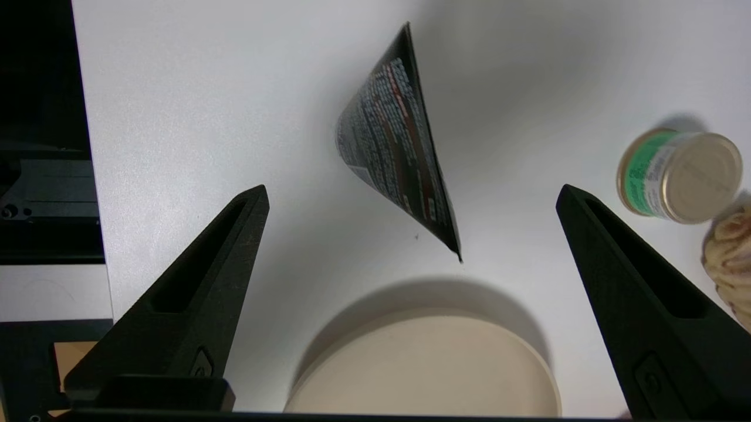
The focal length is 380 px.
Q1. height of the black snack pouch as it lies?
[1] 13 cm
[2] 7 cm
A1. [1] 13 cm

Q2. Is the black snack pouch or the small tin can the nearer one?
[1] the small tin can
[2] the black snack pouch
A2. [2] the black snack pouch

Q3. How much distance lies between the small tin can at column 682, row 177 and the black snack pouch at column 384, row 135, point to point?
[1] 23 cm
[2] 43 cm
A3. [1] 23 cm

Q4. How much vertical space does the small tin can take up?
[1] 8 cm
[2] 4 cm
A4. [2] 4 cm

